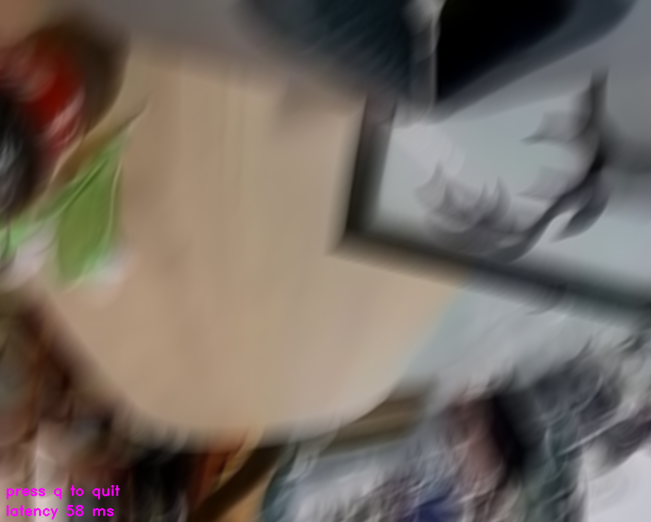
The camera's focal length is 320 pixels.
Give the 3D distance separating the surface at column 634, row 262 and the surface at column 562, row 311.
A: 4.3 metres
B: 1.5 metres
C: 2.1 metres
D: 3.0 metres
C
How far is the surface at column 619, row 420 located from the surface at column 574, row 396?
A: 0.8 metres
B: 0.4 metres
A
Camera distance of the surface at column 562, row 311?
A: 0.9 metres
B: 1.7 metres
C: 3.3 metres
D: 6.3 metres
B
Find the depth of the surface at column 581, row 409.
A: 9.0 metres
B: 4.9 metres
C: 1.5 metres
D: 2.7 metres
D
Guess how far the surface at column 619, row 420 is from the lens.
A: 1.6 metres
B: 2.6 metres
B
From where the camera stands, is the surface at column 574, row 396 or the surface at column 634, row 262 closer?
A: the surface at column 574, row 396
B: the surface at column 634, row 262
B
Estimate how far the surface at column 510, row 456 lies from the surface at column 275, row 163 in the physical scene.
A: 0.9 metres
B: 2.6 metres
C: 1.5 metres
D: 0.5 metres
B
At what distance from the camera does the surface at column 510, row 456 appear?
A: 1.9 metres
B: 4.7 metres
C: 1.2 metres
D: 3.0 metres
A
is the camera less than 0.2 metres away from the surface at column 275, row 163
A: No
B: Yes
A
